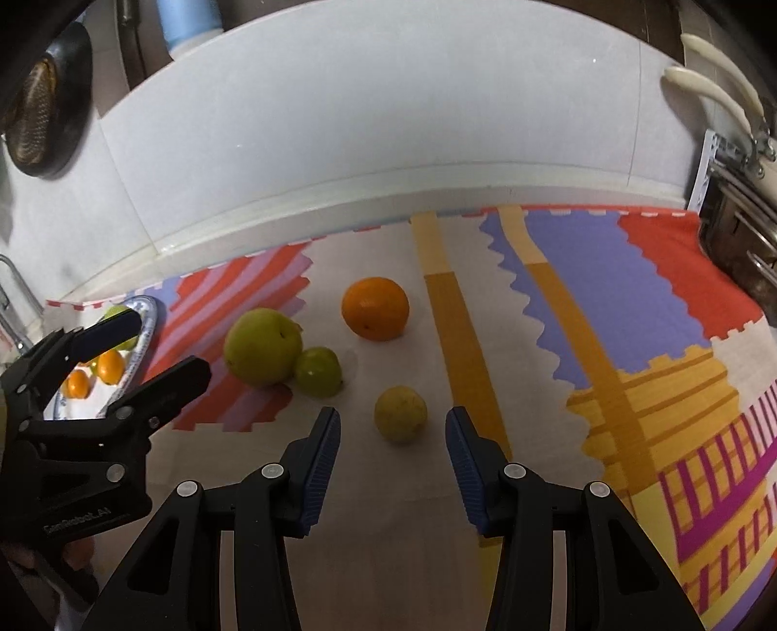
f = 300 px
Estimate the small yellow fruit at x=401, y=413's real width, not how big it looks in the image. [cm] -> It measures about 2.6 cm.
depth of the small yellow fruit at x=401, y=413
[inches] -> Maybe 5.5 in.
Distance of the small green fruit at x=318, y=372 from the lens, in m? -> Roughly 0.163 m.
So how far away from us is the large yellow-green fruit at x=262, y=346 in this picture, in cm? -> Its depth is about 15.8 cm.
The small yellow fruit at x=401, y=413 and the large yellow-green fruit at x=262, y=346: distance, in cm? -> My estimate is 8.5 cm.
